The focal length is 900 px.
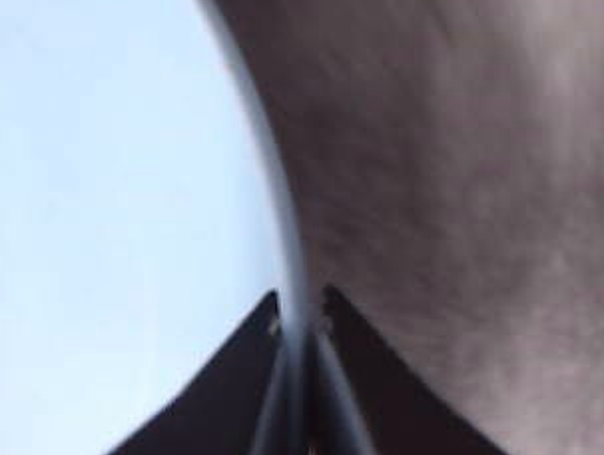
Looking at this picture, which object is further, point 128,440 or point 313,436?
point 313,436

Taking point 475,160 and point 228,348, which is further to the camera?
point 475,160

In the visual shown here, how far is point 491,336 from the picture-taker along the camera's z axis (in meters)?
0.172

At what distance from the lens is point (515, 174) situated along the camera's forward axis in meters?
0.170

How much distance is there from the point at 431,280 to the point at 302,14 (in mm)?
62

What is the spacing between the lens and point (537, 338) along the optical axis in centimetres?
16.9

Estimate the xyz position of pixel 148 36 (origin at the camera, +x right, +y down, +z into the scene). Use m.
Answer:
(-0.025, -0.032, 0.147)

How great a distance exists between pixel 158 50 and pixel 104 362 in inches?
2.24

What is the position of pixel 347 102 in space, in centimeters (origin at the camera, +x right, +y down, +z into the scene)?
(1.0, -2.6, 18.4)

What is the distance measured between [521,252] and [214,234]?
0.198 ft

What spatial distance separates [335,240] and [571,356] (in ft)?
0.165

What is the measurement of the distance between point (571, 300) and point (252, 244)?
0.063m

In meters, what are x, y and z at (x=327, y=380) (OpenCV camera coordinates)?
(0.003, 0.018, 0.107)

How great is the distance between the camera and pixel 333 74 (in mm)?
186

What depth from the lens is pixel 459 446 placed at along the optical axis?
90mm

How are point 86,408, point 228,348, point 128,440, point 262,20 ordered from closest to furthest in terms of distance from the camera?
1. point 128,440
2. point 228,348
3. point 86,408
4. point 262,20

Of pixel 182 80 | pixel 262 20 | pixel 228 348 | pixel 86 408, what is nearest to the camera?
pixel 228 348

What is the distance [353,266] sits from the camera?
0.603ft

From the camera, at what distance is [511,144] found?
171mm

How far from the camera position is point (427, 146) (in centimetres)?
17.7

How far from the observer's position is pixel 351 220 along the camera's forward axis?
18.4cm

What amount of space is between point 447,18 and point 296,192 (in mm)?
48

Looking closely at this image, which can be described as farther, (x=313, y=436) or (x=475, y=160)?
(x=475, y=160)
